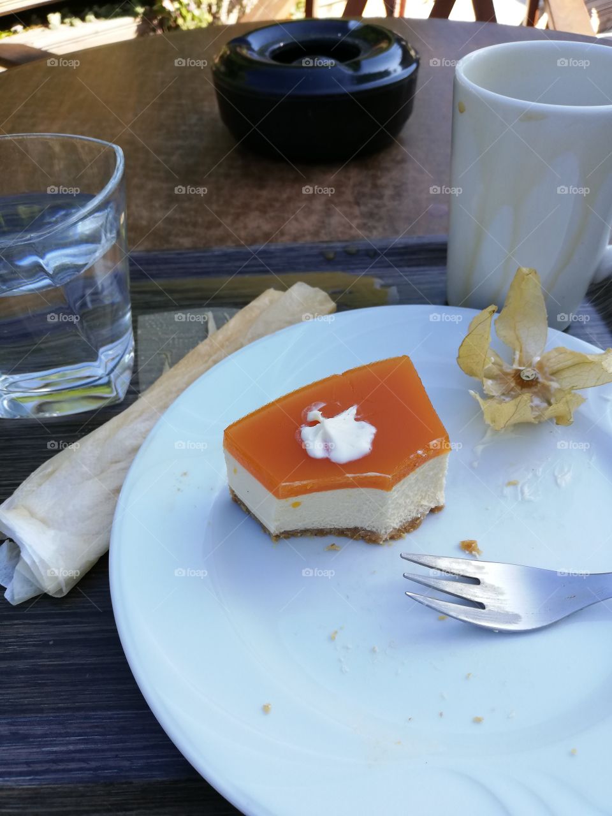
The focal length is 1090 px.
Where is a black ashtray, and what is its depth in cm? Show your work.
Pixel: (317, 88)
Edge pixels: (217, 92), (414, 85)
Size in the image = sqrt((414 - 217)^2 + (92 - 85)^2) = 197 px
Physical size: about 10.7 cm
Depth = focal length * physical size / size in the image = 1090 * 10.7 / 197 = 59.2 cm
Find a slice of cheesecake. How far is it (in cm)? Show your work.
Pixel: (343, 456)
Edge pixels: (229, 480), (447, 435)
Size in the image = sqrt((447 - 229)^2 + (480 - 435)^2) = 223 px
Physical size: about 8.2 cm
Depth = focal length * physical size / size in the image = 1090 * 8.2 / 223 = 40.1 cm
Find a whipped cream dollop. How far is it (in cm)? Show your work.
Pixel: (337, 436)
Edge pixels: (300, 434), (373, 438)
Size in the image = sqrt((373 - 300)^2 + (438 - 434)^2) = 73 px
Physical size: about 2.6 cm
Depth = focal length * physical size / size in the image = 1090 * 2.6 / 73 = 38.8 cm
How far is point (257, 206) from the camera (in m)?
0.598
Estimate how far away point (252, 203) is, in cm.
60.1
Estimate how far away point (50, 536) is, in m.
0.390
